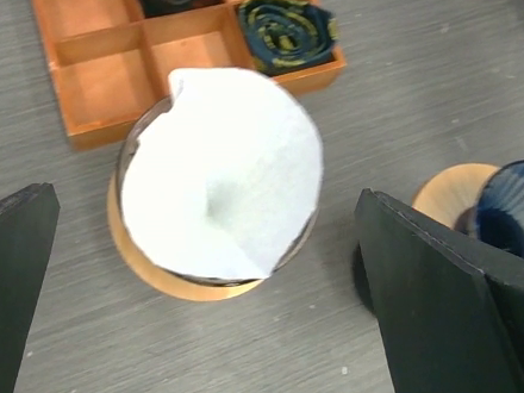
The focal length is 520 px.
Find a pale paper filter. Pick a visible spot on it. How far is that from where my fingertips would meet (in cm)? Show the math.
Where the fingertips would meet: pixel (203, 199), depth ≈ 14.9 cm
Pale paper filter: pixel (251, 128), depth ≈ 26.5 cm
Forward = object depth - fingertip depth = 26.5 - 14.9 = 11.6 cm
Right of the fingertips ≈ 2.3 cm
Down from the fingertips ≈ -2.3 cm
Total distance = √(forward² + right² + down²) = √(11.6² + 2.3² + (-2.3)²) = 12.0 cm
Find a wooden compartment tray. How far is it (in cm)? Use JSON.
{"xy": [116, 50], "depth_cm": 49.5}
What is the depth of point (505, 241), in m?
0.35
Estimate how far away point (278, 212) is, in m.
0.25
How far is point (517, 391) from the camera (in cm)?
7.2
